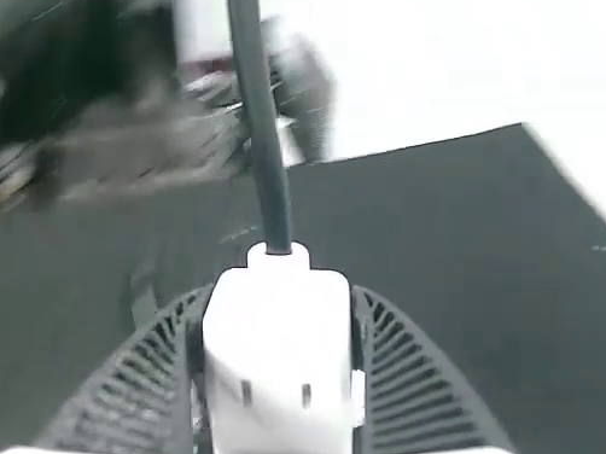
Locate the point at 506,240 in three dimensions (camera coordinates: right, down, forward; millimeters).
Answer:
(181, 12, 490)

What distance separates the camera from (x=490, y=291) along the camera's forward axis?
45.8 centimetres

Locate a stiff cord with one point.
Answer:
(256, 106)

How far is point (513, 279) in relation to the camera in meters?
0.47

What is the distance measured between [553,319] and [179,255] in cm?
30.8

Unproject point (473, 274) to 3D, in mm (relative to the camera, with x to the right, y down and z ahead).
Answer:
(145, 40, 468)

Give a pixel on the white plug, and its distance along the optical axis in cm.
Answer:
(277,372), 11.2 cm

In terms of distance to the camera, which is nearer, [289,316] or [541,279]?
[289,316]

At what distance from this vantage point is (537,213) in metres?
0.51

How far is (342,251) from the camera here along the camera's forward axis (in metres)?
0.48

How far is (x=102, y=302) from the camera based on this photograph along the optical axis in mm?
430

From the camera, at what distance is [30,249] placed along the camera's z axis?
45.8cm

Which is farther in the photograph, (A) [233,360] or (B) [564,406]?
(B) [564,406]

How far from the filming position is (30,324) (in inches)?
16.46

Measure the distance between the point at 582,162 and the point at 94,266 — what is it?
0.50 meters

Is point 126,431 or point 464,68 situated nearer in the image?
point 126,431

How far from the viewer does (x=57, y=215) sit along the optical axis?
0.48 m

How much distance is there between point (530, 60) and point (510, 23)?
0.07m

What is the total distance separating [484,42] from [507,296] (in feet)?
1.40
